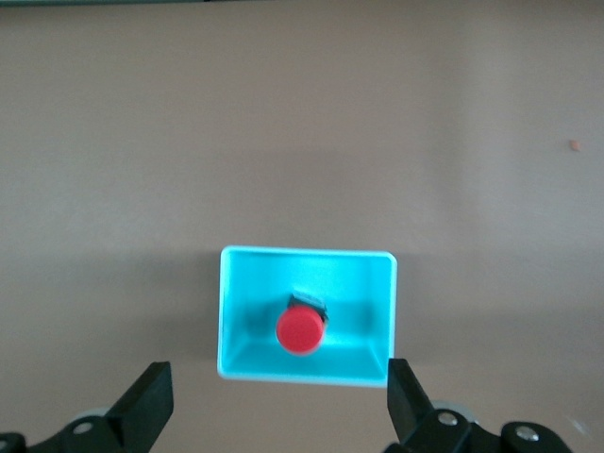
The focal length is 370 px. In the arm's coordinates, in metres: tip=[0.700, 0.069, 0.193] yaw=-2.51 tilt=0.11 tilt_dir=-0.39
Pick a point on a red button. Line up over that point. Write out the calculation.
Red button: pixel (300, 326)
Going straight down, the gripper lands at: (302, 307)
Error right in the image ≈ -0.001 m
Error up in the image ≈ -0.014 m
Image right, in the arm's axes = (cos(yaw), sin(yaw)) = (cos(-2.51), sin(-2.51)) = (-0.807, -0.590)
Image up, in the arm's axes = (-sin(yaw), cos(yaw)) = (0.590, -0.807)
Move = error right × image right + error up × image up = -0.001 × (-0.807, -0.590) + (-0.014) × (0.590, -0.807) = (-0.007, 0.012) m
Goal = tip + move = (0.700, 0.069) + (-0.007, 0.012) = (0.693, 0.081) m
Length of the move = √((-0.007)² + 0.012²) = 0.014 m
Lined up to begin with (within 0.02 m)? 0.014 < 0.02, so yes
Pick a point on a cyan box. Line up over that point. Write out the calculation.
Cyan box: pixel (353, 282)
Going straight down, the gripper lands at: (302, 307)
Error right in the image ≈ 0.046 m
Error up in the image ≈ 0.010 m
Image right, in the arm's axes = (cos(yaw), sin(yaw)) = (cos(-2.51), sin(-2.51)) = (-0.807, -0.590)
Image up, in the arm's axes = (-sin(yaw), cos(yaw)) = (0.590, -0.807)
Move = error right × image right + error up × image up = 0.046 × (-0.807, -0.590) + 0.010 × (0.590, -0.807) = (-0.031, -0.035) m
Goal = tip + move = (0.700, 0.069) + (-0.031, -0.035) = (0.669, 0.034) m
Length of the move = √((-0.031)² + (-0.035)²) = 0.047 m
Lined up to begin with (within 0.02 m)? 0.047 ≥ 0.02, so no
